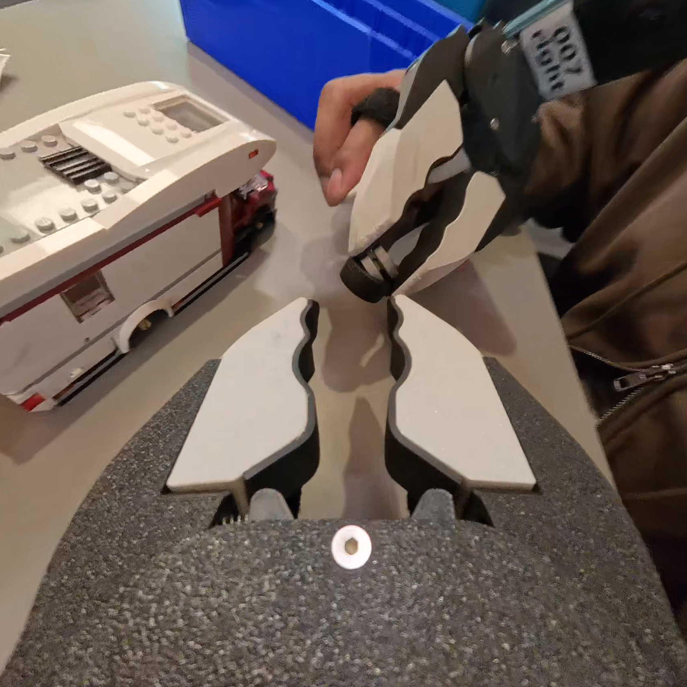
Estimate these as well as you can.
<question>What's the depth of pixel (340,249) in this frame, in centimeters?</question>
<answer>About 25.4 cm.</answer>
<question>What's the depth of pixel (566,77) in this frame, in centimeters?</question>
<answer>About 15.8 cm.</answer>
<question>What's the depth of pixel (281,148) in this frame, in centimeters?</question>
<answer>About 30.8 cm.</answer>
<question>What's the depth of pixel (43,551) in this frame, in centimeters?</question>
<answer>About 12.9 cm.</answer>
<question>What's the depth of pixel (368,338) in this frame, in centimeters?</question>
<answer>About 21.7 cm.</answer>
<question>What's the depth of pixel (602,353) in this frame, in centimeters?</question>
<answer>About 24.6 cm.</answer>
